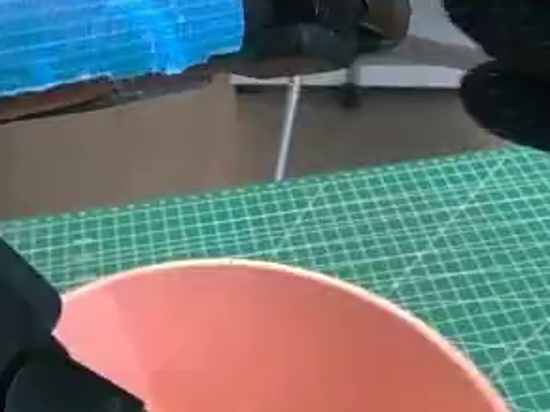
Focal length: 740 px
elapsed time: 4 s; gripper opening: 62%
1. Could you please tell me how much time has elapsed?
4 seconds
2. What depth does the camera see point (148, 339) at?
~28.9 centimeters.
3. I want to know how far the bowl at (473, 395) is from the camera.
~25.2 centimeters.
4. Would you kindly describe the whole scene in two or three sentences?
A large pink, round-rimmed item sits in the foreground on a green cutting mat marked with a white grid. Dark gripper parts show at the edges, and something covered in bright blue is at the upper left. Beyond the mat there is a brownish floor area with a thin pale pole.
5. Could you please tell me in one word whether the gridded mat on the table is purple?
Green
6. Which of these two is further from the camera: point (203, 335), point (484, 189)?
Point (484, 189).
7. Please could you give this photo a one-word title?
Workbench
